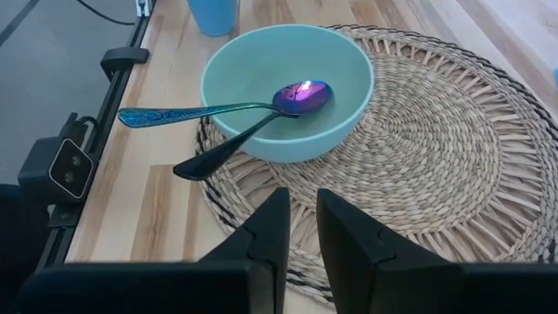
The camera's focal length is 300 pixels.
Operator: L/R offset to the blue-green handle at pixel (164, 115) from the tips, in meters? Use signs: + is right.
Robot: -0.090
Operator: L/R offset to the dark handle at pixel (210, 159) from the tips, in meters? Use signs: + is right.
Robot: -0.049
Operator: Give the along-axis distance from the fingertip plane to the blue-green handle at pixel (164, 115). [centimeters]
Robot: 11.0
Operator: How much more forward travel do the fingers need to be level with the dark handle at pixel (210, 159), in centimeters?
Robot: 6.8
